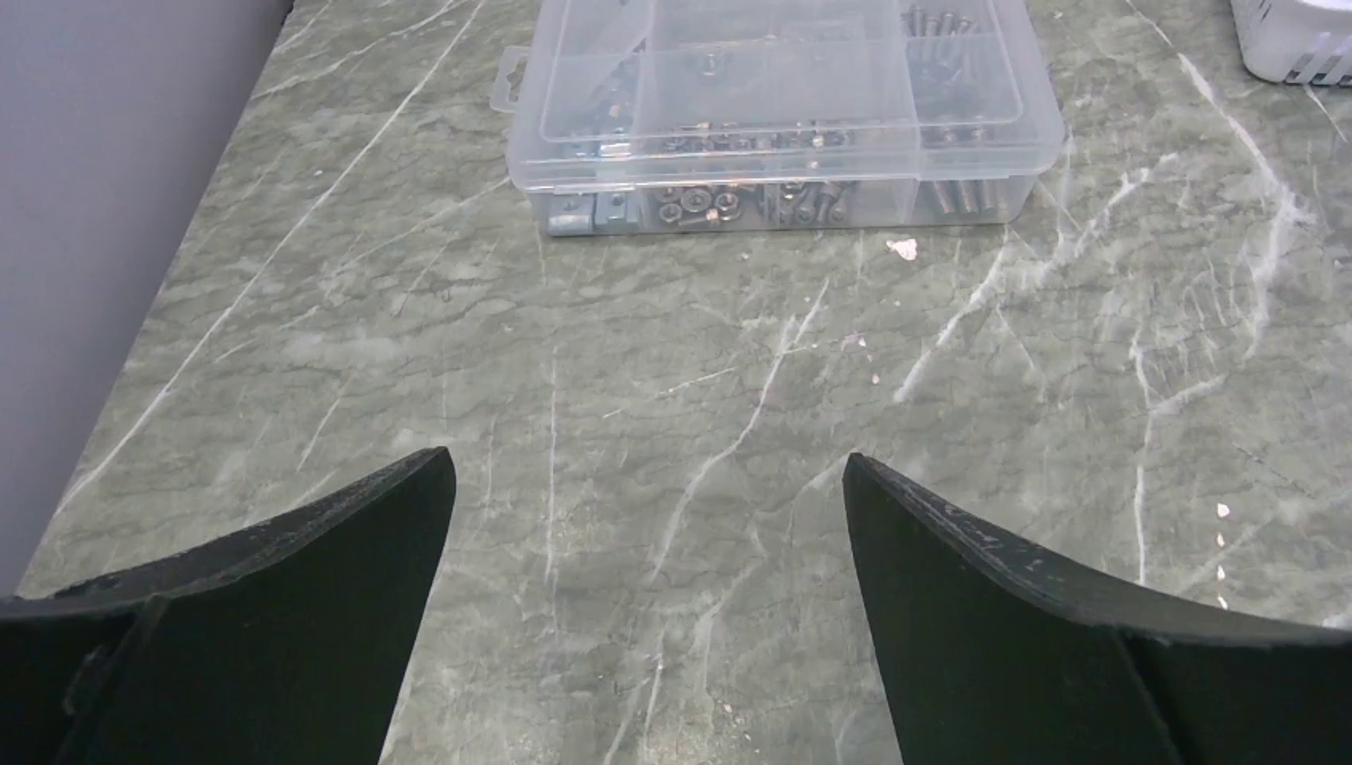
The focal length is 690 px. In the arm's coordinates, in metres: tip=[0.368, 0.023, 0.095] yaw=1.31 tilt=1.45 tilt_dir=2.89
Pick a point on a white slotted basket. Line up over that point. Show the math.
White slotted basket: at (1308, 56)
Going straight down, the gripper lands at: (683, 580)
Offset right in the image ≈ 0.262 m
Offset up in the image ≈ 0.204 m
Image right, in the arm's axes = (cos(yaw), sin(yaw)) = (cos(1.31), sin(1.31)) = (0.258, 0.966)
Image up, in the arm's axes = (-sin(yaw), cos(yaw)) = (-0.966, 0.258)
Move = offset right × image right + offset up × image up = 0.262 × (0.258, 0.966) + 0.204 × (-0.966, 0.258) = (-0.129, 0.306) m
Target = tip + move = (0.368, 0.023) + (-0.129, 0.306) = (0.239, 0.329) m
Length of the move = √((-0.129)² + 0.306²) = 0.332 m
Lined up before moving (within 0.02 m)? 0.332 ≥ 0.02, so no
